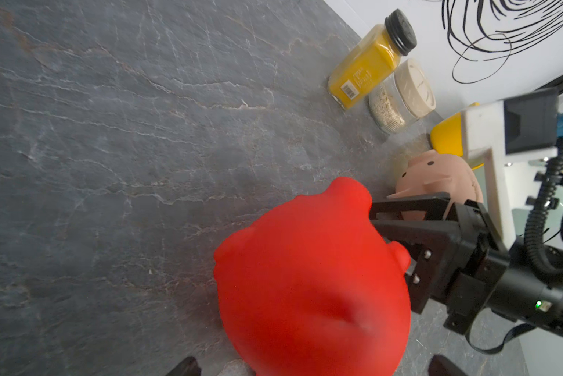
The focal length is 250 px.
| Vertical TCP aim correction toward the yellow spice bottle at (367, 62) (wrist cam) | up |
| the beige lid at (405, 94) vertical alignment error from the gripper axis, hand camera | 7.8 centimeters up |
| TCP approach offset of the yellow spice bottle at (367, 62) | 27.3 centimeters |
